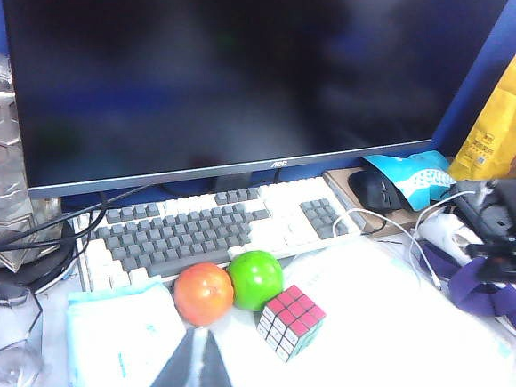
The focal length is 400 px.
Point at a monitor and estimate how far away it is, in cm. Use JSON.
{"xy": [171, 70], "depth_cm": 39.1}
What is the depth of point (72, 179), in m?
0.420
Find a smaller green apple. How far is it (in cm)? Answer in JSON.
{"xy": [255, 273], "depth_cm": 51.9}
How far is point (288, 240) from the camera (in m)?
0.634
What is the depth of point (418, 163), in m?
0.839
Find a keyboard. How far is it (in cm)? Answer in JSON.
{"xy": [141, 240], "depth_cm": 56.0}
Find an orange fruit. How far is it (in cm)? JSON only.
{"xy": [202, 286], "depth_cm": 49.0}
